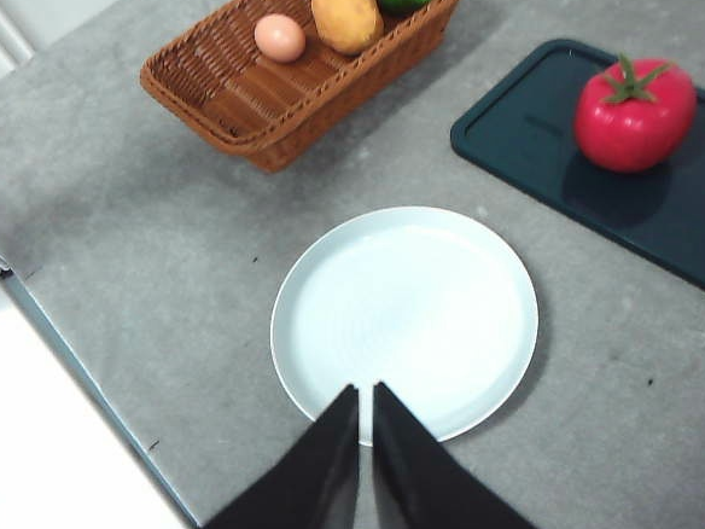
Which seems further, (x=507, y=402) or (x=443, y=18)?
(x=443, y=18)

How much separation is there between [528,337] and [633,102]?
17.7 cm

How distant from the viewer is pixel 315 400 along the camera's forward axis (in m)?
0.369

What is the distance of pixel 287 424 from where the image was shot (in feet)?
1.221

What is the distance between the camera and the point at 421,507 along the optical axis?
7.3 centimetres

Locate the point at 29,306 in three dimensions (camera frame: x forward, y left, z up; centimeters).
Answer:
(49.1, 28.6, -3.7)

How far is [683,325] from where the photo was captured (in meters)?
0.347

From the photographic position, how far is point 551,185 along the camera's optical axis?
1.393 ft

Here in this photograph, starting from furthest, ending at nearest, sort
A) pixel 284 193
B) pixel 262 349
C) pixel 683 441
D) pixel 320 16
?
pixel 320 16, pixel 284 193, pixel 262 349, pixel 683 441

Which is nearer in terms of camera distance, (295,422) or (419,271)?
(295,422)

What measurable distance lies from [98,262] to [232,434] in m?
0.221

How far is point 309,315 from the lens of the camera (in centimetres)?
40.9

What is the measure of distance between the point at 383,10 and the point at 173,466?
0.463 m

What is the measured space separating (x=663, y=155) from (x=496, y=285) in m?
0.149

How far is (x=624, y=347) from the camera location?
1.143 ft

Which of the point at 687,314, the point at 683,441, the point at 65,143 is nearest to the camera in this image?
the point at 683,441

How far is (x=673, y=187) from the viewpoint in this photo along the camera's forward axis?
0.399 metres

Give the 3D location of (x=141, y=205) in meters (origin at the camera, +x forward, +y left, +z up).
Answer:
(0.522, 0.199, 0.055)

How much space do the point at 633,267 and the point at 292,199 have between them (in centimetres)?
27.7

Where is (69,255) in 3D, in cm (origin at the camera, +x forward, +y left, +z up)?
(50.8, 26.0, 0.8)

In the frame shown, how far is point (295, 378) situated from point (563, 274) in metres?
0.203

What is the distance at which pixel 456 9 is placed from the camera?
575mm

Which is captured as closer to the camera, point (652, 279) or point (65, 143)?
point (652, 279)
